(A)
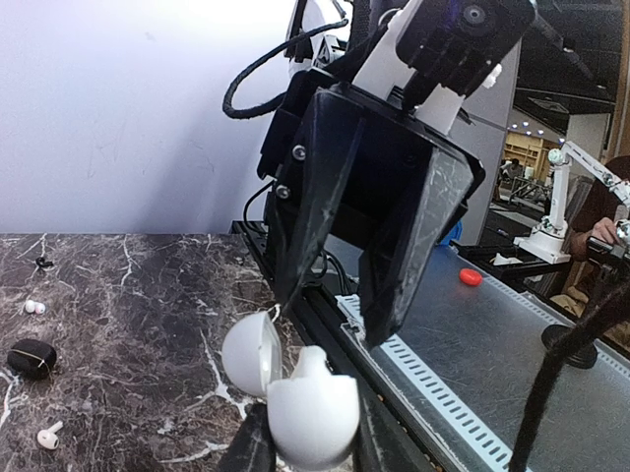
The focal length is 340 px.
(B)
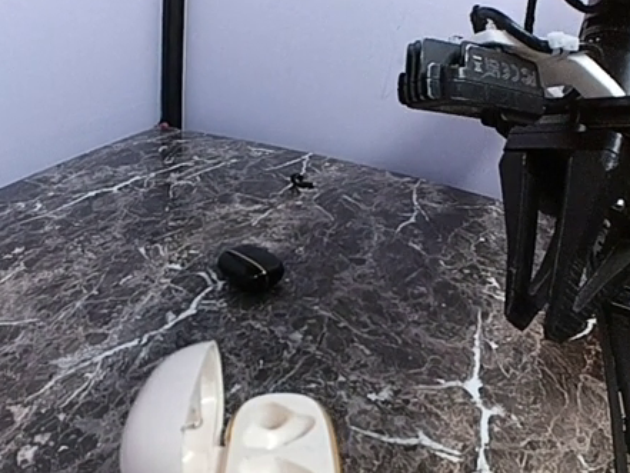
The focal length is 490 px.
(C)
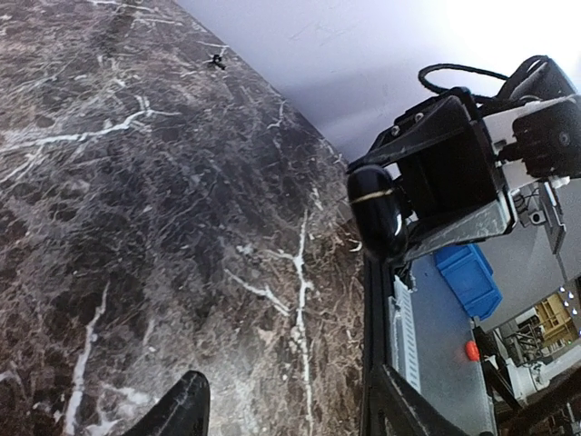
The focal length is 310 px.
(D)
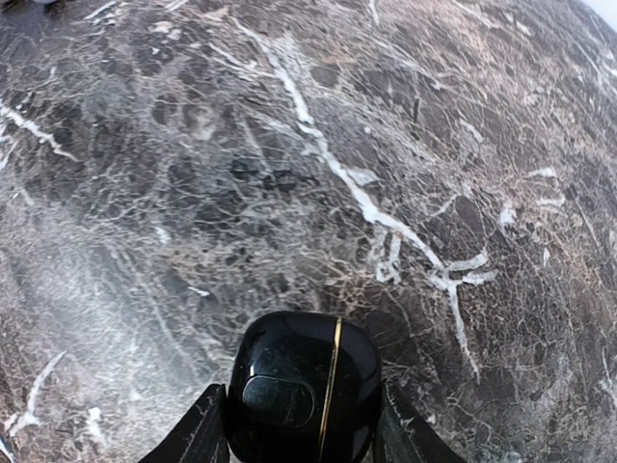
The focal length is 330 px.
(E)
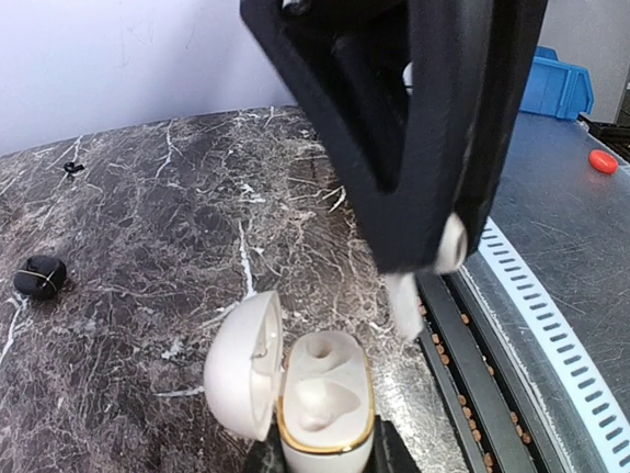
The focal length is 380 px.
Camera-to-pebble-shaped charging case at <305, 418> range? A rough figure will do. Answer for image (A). Around 3 inches.
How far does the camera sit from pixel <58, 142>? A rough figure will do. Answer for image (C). Looks like 7 inches.
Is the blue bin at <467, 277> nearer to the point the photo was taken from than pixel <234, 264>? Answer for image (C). No
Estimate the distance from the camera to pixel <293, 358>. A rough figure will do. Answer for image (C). That's 9 inches.
